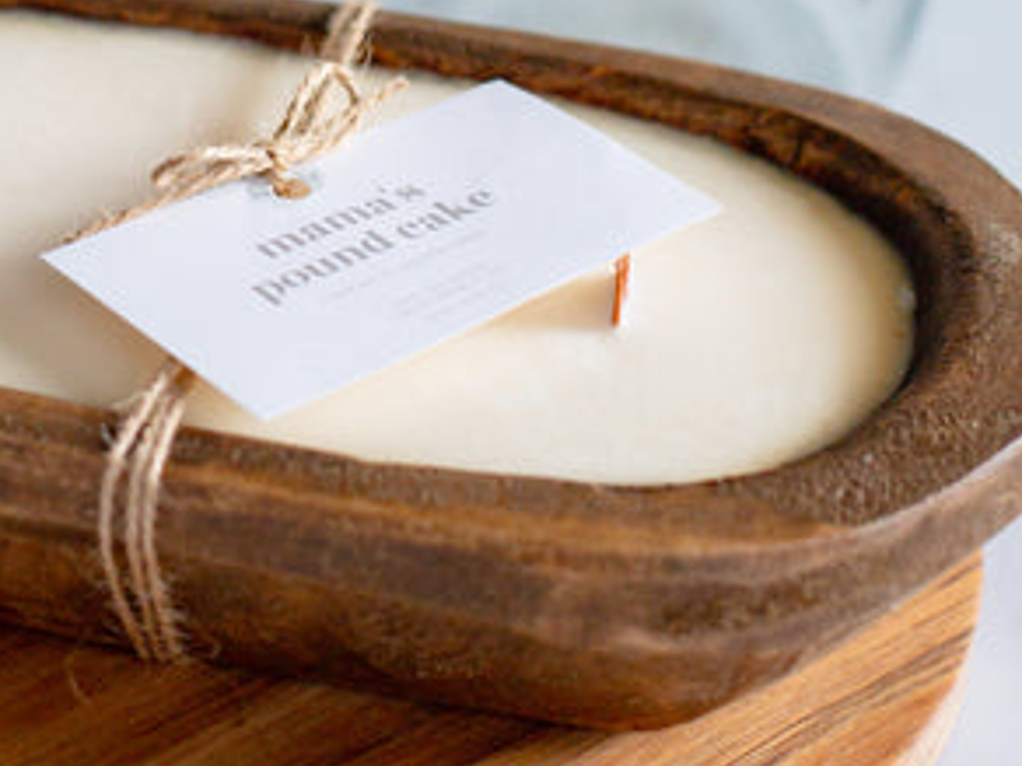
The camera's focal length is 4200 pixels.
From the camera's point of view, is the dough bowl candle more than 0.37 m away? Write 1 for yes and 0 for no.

1

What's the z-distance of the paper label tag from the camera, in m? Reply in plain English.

Looks like 0.727 m.

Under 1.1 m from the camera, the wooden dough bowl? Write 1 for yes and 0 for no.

1

